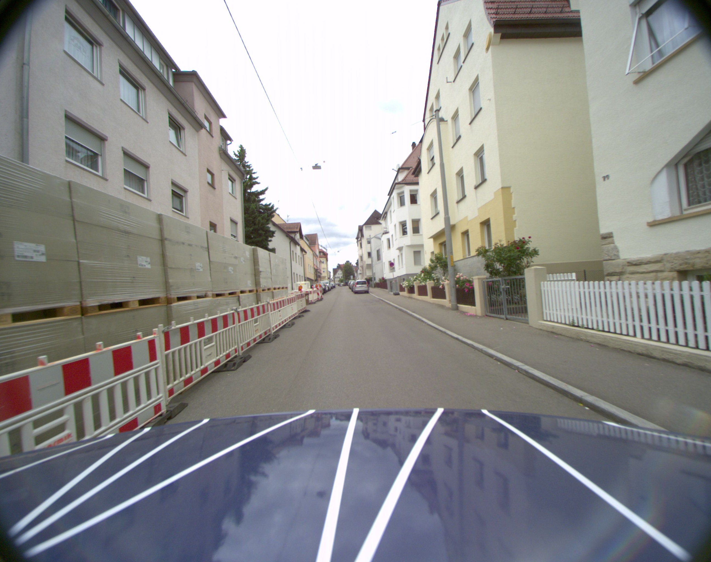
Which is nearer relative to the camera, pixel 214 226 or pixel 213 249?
pixel 213 249

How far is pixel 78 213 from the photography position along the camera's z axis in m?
2.55

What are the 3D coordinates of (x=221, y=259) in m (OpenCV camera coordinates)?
(-2.94, -0.52, 5.42)

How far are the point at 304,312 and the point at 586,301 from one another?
11.1 m

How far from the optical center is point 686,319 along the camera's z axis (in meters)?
3.39

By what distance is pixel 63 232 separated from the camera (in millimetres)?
2401

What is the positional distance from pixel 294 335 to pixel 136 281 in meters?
5.14

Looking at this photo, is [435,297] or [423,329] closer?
[423,329]

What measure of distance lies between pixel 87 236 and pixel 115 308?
83 centimetres

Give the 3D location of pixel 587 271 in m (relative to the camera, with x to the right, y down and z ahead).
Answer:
(9.33, -0.50, 10.10)

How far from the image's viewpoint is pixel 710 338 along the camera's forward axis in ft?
10.5

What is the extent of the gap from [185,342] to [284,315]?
5.32 metres

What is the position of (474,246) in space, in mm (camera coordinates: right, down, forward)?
(5934, -1870, 12553)

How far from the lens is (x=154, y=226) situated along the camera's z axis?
357 cm

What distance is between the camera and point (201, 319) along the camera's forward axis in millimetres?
4548

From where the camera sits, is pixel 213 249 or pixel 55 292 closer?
pixel 55 292

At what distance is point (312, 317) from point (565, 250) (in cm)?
1123

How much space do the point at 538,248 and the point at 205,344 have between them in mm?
11753

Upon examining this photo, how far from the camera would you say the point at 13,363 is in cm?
198

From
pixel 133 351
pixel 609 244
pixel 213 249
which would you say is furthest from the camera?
pixel 609 244

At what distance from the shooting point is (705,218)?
443 cm

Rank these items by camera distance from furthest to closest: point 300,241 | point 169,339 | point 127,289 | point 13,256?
point 300,241
point 169,339
point 127,289
point 13,256

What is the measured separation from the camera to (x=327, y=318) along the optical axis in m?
11.2
